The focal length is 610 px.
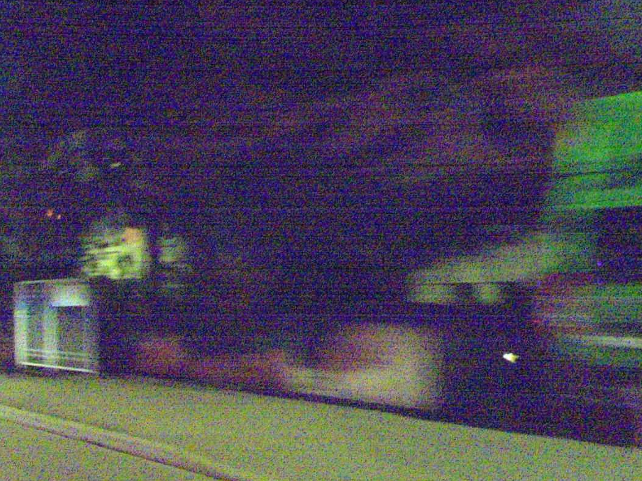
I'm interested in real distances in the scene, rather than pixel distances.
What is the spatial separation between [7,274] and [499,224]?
9.45 meters

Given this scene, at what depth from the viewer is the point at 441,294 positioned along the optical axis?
15743 millimetres

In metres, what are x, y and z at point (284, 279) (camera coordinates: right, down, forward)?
(-0.53, 0.55, 8.81)

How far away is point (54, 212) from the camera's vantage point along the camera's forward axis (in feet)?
35.0

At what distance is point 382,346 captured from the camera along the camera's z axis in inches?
281

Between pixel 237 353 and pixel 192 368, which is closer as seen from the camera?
pixel 237 353

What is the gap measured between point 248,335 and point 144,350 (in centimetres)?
251

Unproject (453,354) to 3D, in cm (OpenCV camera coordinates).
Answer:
(154, 131, 724)

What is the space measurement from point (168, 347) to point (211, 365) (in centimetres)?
100

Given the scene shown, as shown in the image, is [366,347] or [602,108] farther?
[366,347]

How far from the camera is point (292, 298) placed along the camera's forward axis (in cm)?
859

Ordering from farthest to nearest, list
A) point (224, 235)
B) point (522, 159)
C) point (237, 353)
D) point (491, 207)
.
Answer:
point (224, 235) > point (237, 353) > point (491, 207) > point (522, 159)

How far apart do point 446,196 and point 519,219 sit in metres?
1.48

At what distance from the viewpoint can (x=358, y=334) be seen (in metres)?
7.36

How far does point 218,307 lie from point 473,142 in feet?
20.5

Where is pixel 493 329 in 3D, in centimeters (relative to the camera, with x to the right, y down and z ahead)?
(229, 116, 832)

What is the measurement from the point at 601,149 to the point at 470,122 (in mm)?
1407

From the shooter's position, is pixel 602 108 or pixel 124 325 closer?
pixel 602 108

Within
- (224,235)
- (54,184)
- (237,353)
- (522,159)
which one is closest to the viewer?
(522,159)

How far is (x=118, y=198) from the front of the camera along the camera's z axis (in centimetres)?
1135

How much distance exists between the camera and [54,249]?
12.9m

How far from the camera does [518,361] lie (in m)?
9.00

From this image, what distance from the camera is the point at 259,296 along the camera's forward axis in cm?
819
